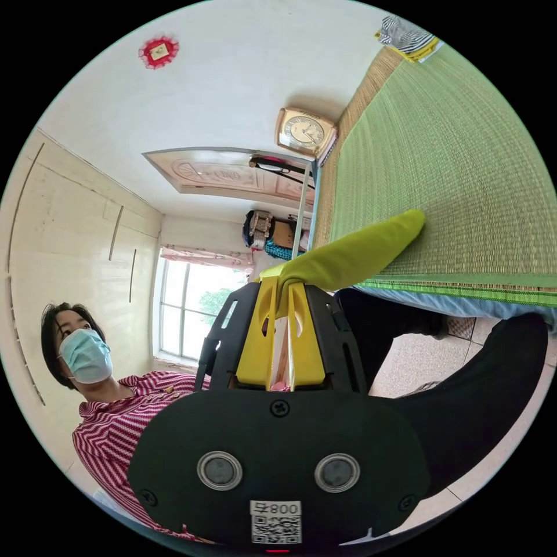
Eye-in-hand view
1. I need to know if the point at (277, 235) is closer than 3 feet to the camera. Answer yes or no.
no
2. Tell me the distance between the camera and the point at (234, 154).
about 4.0 feet
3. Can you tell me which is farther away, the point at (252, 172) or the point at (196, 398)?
the point at (252, 172)
